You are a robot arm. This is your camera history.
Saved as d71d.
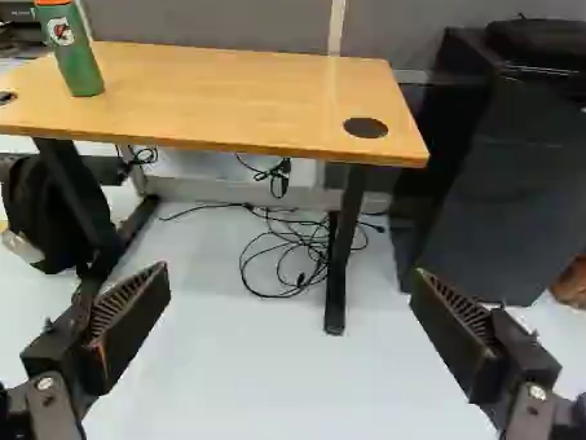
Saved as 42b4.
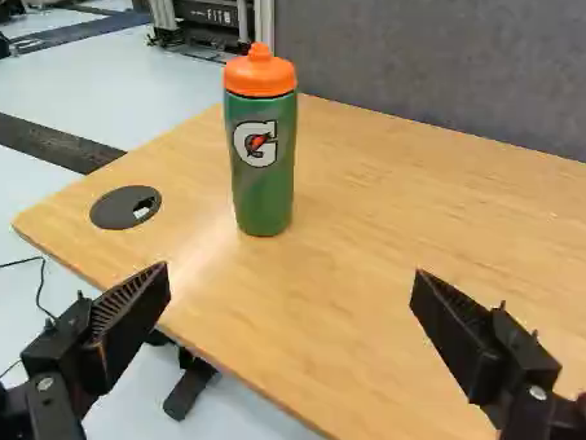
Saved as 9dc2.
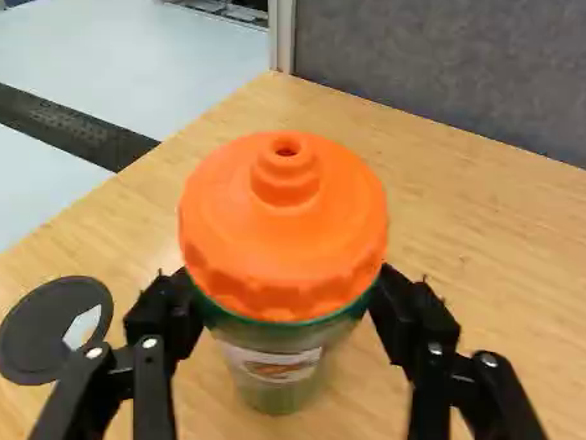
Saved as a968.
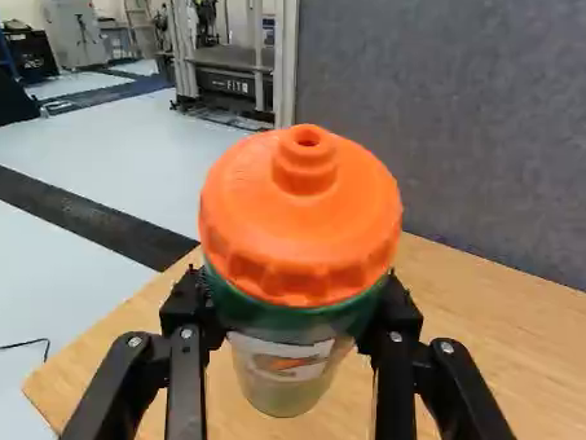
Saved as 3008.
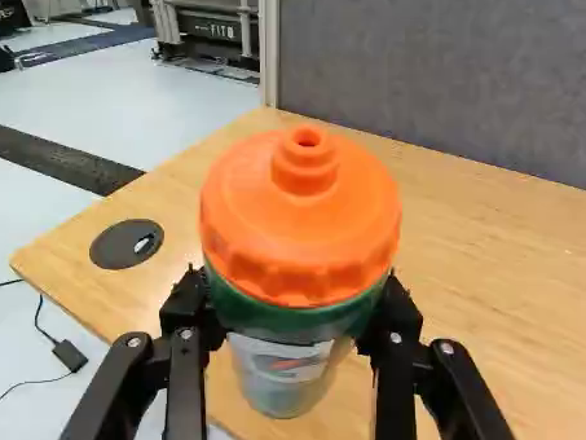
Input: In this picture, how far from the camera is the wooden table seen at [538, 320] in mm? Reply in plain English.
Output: Somewhere near 359 mm.
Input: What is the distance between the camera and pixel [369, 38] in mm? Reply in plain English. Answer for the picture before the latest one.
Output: 550 mm or so.
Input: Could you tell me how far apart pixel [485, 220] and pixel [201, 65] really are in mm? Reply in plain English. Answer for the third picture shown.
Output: My estimate is 2211 mm.
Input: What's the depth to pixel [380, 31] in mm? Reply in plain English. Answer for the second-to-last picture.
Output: Roughly 536 mm from the viewpoint.
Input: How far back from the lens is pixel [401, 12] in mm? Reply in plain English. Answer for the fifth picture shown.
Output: Its depth is about 547 mm.
